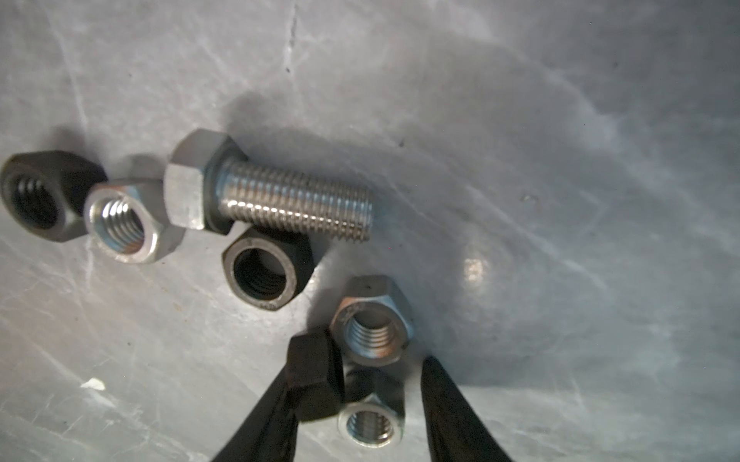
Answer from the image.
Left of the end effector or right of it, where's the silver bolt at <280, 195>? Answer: left
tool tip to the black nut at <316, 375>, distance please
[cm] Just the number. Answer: 2.3
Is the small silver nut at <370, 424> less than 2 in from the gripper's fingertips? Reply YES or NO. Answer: YES.
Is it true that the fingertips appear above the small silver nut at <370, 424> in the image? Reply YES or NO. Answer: YES.
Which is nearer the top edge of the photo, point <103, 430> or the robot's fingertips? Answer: The robot's fingertips.
